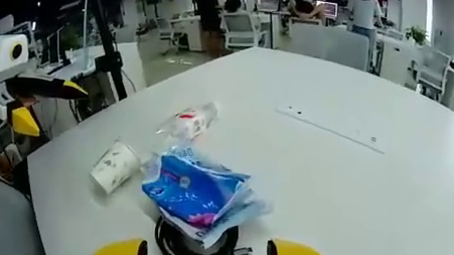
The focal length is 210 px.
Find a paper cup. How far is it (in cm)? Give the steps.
Pixel: (118, 163)
Edge pixels: (103, 155), (127, 179)
Apparent size = sqrt((127 - 103)^2 + (179 - 155)^2) = 34 px
True size ≈ 5.7 cm
Distance = focal length * true size / apparent size = 210 * 5.7 / 34 = 35.2 cm
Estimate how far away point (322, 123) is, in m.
0.43
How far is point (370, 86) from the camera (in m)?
0.58
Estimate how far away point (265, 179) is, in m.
0.33
